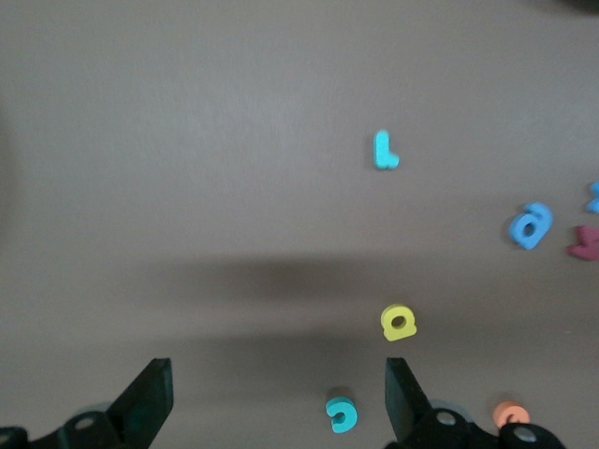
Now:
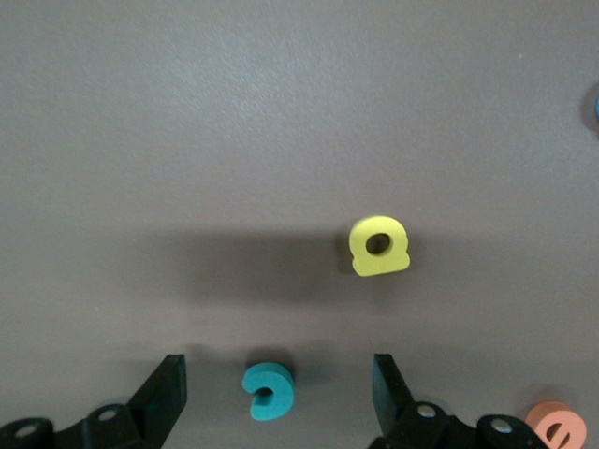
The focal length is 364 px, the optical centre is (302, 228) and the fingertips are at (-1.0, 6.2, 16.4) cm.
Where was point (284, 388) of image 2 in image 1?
[351, 411]
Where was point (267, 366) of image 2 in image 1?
[339, 399]
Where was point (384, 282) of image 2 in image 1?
[402, 343]
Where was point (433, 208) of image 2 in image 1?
[427, 297]
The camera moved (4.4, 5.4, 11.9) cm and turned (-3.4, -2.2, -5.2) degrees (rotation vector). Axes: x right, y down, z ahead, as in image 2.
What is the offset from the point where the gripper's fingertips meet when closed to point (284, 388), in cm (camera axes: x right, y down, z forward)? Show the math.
Match in image 1: (351, 411)
Lens distortion: small
Corrected for the turn = (351, 411) rotated by (3.4, 2.2, 5.2) degrees = (348, 390)
Shift in x = 348 - 284 = 64 px
Pixels from centre = 348 - 302 = 46 px
Depth = (focal length * move right - pixels from centre * move ahead) / shift = (364 * 4.4 - 46 * 11.9) / 64 = (1601.6 - 547.4) / 64 = 1054.2 / 64 = 16.5 cm
Right of the camera = (x - centre x) * depth / focal length = (284 - 302) * 16.5 / 364 = -0.8 cm
Down from the camera = (y - centre y) * depth / focal length = (388 - 228) * 16.5 / 364 = 7.3 cm
From the fingertips = (right, down, depth) - fingertips = (-0.8, 7.3, 16.5) - (-1.0, 6.2, 16.4) = (0.2, 1.1, 0.1) cm
Between the fingers? maybe
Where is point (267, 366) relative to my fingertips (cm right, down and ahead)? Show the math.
Match in image 1: (339, 399)
Lens distortion: small
Corrected for the turn = (339, 399) rotated by (3.4, 2.2, 5.2) degrees = (338, 377)
Shift in x = 338 - 267 = 71 px
Pixels from centre = 338 - 302 = 36 px
Depth = (focal length * move right - pixels from centre * move ahead) / shift = (364 * 4.4 - 36 * 11.9) / 71 = (1601.6 - 428.4) / 71 = 1173.2 / 71 = 16.5 cm
Right of the camera = (x - centre x) * depth / focal length = (267 - 302) * 16.5 / 364 = -1.6 cm
Down from the camera = (y - centre y) * depth / focal length = (366 - 228) * 16.5 / 364 = 6.3 cm
From the fingertips = (right, down, depth) - fingertips = (-1.6, 6.3, 16.5) - (-1.0, 6.2, 16.4) = (-0.6, 0.1, 0.1) cm
Between the fingers? yes
